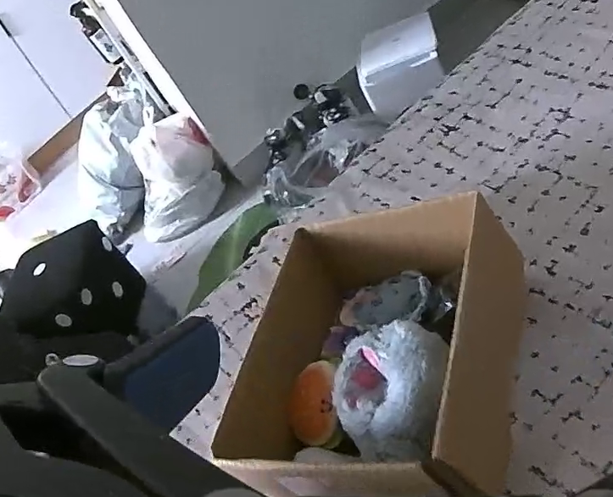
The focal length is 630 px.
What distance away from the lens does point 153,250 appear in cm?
166.6

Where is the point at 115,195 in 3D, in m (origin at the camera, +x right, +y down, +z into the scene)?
(-0.540, -0.138, 1.727)

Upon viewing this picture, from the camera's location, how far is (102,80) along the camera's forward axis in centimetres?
251.0

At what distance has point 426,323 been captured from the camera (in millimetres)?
430

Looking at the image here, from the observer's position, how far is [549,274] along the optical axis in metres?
0.450

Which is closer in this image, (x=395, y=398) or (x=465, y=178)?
(x=395, y=398)

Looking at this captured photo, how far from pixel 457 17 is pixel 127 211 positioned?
110.1cm

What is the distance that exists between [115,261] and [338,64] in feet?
2.517

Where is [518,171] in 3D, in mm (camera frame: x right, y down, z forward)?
(187, -67, 537)

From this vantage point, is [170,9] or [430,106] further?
[170,9]

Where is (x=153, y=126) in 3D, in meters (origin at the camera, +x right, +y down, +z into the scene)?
(-0.387, -0.292, 1.528)

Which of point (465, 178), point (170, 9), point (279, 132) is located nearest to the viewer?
point (465, 178)

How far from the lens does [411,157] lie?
0.618 m

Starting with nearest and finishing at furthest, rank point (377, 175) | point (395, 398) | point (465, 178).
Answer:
point (395, 398) < point (465, 178) < point (377, 175)

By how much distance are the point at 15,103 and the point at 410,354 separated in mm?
2489

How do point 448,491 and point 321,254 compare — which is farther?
point 321,254

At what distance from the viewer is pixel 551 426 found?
36.5cm

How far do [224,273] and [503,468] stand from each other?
1145 millimetres

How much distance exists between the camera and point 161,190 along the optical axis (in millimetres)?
1605

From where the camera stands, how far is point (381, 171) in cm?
62.7

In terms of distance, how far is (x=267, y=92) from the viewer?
1584 mm

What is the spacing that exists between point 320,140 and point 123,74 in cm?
77.5

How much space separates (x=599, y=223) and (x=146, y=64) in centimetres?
132.9
